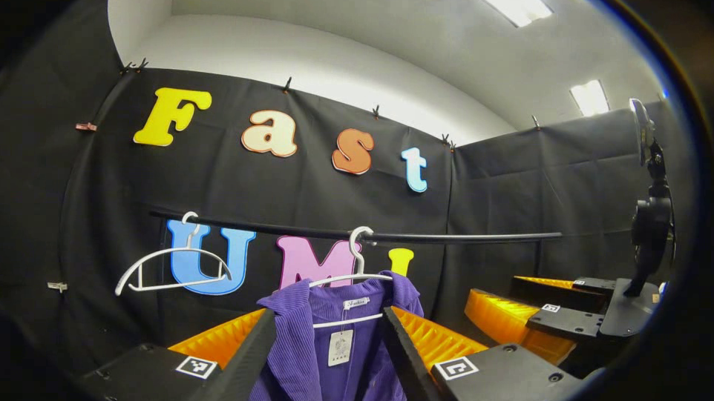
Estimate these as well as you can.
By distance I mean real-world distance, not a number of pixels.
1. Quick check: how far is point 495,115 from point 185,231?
114.2 inches
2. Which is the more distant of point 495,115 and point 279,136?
point 495,115
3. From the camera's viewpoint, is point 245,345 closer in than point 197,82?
yes
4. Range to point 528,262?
31.4 inches
